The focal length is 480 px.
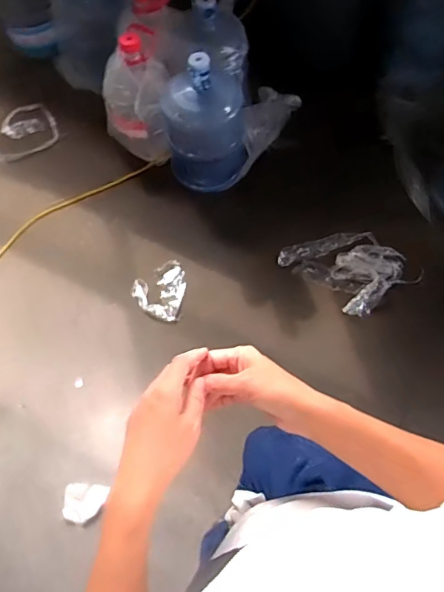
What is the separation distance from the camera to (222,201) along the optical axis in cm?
177.5

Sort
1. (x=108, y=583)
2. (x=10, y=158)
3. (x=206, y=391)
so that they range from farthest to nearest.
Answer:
(x=10, y=158), (x=206, y=391), (x=108, y=583)

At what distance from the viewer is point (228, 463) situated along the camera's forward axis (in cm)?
134.0

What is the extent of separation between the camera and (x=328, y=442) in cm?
43.7

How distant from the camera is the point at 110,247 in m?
1.577

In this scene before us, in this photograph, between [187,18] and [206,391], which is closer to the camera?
[206,391]

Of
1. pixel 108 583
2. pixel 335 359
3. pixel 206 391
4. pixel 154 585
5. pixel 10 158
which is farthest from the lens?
pixel 10 158

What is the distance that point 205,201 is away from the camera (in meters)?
1.770

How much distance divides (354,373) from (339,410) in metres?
1.101

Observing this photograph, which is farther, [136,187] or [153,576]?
[136,187]

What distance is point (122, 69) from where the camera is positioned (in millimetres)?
1466

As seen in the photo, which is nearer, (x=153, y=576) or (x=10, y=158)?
(x=153, y=576)

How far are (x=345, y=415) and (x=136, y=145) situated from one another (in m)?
1.504

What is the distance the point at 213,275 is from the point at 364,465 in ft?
3.865

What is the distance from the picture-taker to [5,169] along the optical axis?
5.650 ft

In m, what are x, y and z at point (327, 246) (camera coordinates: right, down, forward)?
(0.351, -0.168, 1.600)

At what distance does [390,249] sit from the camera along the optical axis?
1552mm

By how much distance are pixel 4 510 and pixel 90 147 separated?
1354 millimetres

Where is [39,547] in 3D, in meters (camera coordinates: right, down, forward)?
(-0.485, 0.666, 1.286)

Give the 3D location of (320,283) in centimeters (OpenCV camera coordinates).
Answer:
(31.4, -4.2, 153.1)

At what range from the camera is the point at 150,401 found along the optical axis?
40.8cm

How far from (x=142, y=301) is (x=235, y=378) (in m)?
1.101

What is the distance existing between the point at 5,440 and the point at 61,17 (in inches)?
55.67
